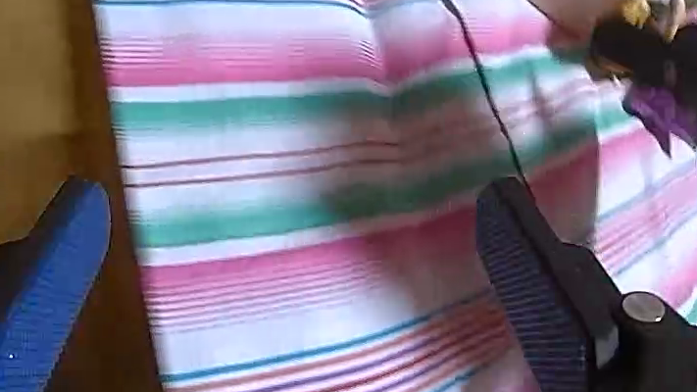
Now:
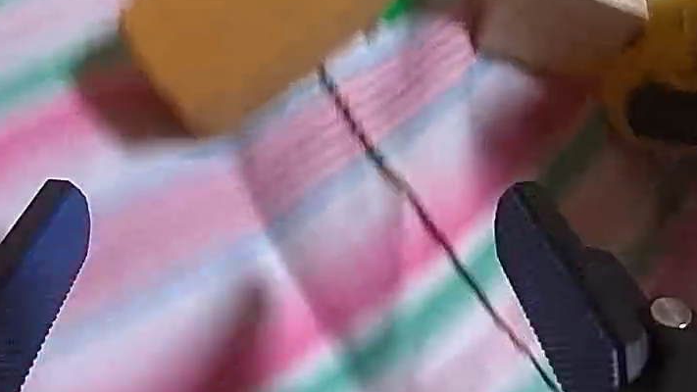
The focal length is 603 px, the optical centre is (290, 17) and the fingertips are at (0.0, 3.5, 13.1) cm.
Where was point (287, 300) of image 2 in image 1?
[369, 48]
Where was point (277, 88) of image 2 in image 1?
out of view
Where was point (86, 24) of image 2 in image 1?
out of view
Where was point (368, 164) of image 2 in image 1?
out of view
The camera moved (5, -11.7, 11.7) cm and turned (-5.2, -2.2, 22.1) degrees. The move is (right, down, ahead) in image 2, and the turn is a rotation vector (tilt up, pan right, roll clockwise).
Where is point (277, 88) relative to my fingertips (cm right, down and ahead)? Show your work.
Same point in image 1: out of view, so can't triangulate
Estimated depth ≈ 17.6 cm
Right of the camera = (x − centre x) × depth ÷ focal length = (277 − 290) × 17.6 ÷ 603 = -0.4 cm
Down from the camera = (y − centre y) × depth ÷ focal length = (88 − 17) × 17.6 ÷ 603 = 2.1 cm
Offset = (right, down, depth) − fingertips = (-0.4, 2.1, 17.6) − (0.0, 3.5, 13.1) = (-0.4, -1.4, 4.5) cm
Would the fingertips close on that exact spot? no
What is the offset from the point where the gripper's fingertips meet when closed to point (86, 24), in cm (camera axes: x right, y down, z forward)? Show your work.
Same point in image 1: out of view, so can't triangulate
Estimated depth ≈ 21.3 cm
Right of the camera ≈ -7.5 cm
Down from the camera ≈ 0.3 cm
Offset = (right, down, depth) − fingertips = (-7.5, 0.3, 21.3) − (0.0, 3.5, 13.1) = (-7.5, -3.2, 8.2) cm
Would the fingertips close on that exact spot? no
